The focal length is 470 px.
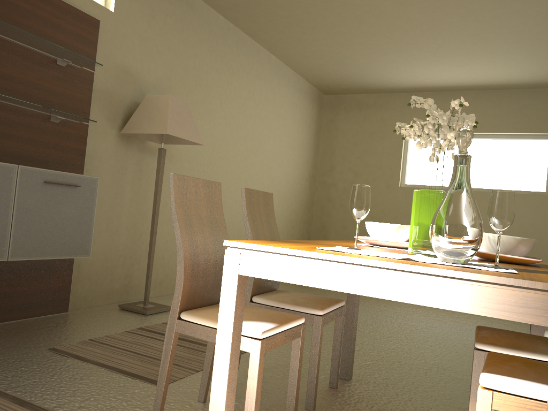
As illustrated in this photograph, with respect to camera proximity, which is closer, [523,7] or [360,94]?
[523,7]

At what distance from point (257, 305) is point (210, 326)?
59 centimetres

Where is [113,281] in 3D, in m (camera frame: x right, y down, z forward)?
(-1.37, 0.65, 4.05)

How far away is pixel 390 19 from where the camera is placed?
483 centimetres

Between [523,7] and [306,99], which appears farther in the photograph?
[306,99]

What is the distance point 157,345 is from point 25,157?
1.55 metres

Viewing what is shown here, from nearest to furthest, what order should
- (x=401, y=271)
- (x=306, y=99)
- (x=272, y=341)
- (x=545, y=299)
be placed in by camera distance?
(x=545, y=299) < (x=401, y=271) < (x=272, y=341) < (x=306, y=99)

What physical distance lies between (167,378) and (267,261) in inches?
31.0

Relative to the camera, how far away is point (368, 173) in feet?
24.7

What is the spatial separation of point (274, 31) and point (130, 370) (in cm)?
417

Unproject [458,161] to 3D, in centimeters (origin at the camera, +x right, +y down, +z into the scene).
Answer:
(57, -13, 146)

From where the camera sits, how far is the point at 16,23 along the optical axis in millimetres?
3071

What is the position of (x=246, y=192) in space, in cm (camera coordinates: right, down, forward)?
(-14, -7, 247)

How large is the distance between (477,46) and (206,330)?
485 centimetres

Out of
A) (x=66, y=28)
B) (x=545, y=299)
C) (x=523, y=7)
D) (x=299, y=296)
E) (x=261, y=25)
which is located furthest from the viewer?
(x=261, y=25)

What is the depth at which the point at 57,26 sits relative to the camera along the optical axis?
334 centimetres

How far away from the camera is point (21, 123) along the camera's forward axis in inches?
124

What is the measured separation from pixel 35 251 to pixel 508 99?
6.33 m

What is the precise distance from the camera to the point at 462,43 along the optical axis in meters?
5.24

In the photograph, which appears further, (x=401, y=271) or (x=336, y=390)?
(x=336, y=390)

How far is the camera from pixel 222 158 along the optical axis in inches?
212

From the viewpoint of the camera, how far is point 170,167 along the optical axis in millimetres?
4597

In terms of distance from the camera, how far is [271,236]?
8.61ft
